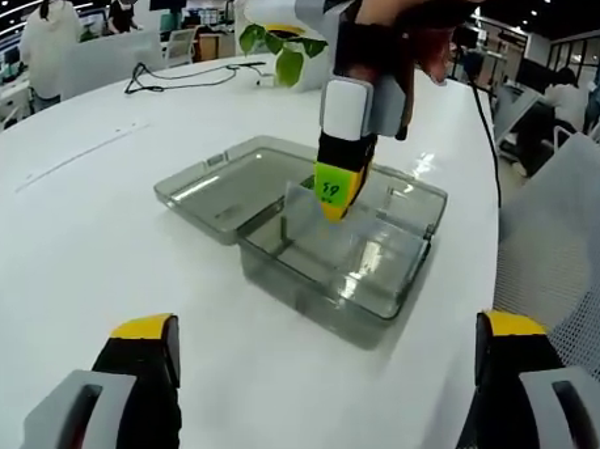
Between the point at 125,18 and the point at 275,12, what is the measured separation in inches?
159.20

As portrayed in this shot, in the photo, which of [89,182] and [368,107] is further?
[89,182]

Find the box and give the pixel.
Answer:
[318, 308]

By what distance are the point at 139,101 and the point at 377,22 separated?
66.1 cm

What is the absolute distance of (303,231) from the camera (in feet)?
0.79

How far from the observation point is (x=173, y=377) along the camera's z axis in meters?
0.08

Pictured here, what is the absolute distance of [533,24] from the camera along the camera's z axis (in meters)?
2.61

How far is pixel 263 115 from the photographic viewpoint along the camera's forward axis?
48.3cm

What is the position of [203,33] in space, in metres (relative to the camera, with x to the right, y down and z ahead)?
(-1.594, -2.909, 3.371)

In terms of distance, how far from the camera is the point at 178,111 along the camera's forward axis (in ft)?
1.60

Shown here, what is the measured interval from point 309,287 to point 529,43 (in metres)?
5.93

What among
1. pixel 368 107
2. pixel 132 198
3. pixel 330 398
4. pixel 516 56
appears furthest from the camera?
pixel 516 56

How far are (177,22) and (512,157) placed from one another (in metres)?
4.41

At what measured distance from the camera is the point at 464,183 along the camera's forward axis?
0.35 metres

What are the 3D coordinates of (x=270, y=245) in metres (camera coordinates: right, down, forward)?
(-0.024, 0.017, 0.222)

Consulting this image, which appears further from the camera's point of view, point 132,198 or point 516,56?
point 516,56

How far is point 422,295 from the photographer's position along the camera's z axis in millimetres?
202

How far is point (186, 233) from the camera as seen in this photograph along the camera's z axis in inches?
9.36
